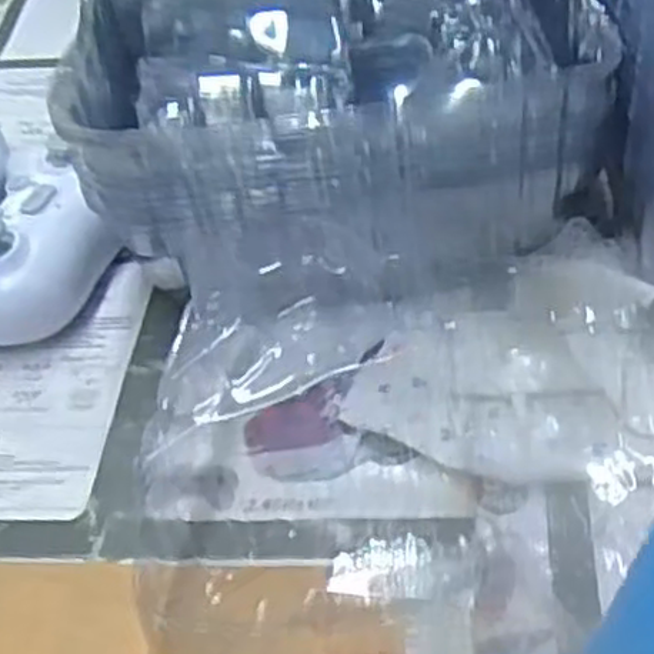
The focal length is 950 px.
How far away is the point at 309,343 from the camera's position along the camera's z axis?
376mm

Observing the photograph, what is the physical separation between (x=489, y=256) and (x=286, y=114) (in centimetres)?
9.8

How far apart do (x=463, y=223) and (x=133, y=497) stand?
0.162 meters

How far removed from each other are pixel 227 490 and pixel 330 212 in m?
0.114

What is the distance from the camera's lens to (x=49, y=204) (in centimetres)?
40.4

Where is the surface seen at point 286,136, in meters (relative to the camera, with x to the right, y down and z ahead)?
(-0.016, -0.074, 0.369)

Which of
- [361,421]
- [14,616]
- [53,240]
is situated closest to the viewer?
[14,616]

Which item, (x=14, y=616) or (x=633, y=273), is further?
(x=633, y=273)

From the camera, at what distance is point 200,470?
0.350m

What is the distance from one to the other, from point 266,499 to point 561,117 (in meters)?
0.173

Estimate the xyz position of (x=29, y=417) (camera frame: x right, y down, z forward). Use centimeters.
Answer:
(-11.5, 3.5, 38.3)

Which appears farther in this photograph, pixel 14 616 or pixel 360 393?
pixel 360 393

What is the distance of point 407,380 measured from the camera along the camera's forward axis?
0.366 metres

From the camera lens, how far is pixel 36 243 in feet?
1.277

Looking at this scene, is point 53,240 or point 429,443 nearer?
point 429,443

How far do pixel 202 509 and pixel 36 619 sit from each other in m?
0.062

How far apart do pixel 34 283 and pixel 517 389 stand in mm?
196

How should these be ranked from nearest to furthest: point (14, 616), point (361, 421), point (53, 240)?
point (14, 616)
point (361, 421)
point (53, 240)

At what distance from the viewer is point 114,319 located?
16.17 inches

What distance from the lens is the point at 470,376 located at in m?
0.360

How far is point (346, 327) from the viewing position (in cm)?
38.3

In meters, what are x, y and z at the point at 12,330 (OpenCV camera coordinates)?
(-0.126, 0.001, 0.396)

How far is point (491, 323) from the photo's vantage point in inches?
14.53
